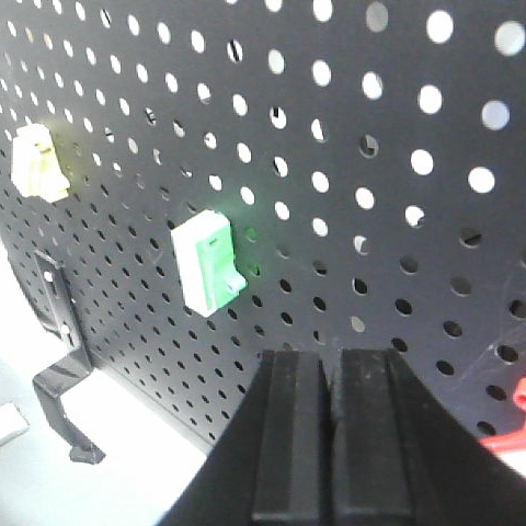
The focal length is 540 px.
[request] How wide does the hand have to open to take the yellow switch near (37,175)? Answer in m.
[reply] 0.023 metres
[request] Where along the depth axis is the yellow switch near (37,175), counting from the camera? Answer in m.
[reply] 0.268 metres
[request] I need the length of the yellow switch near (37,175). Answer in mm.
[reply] 38 millimetres
